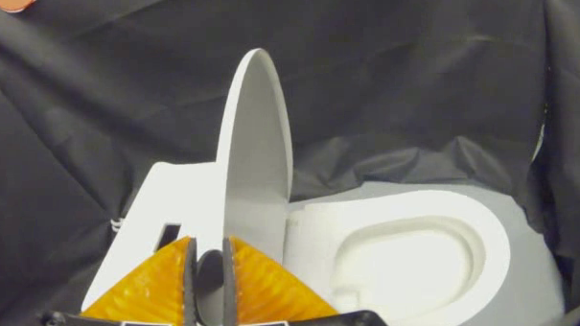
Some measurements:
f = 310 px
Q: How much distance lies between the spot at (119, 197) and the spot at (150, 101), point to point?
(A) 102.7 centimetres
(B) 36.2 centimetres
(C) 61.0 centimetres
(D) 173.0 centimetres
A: (C)
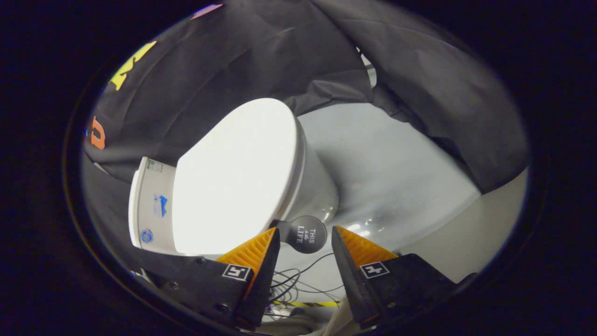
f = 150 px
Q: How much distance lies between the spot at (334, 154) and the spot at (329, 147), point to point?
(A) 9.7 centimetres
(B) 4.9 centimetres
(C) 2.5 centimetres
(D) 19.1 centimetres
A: (B)
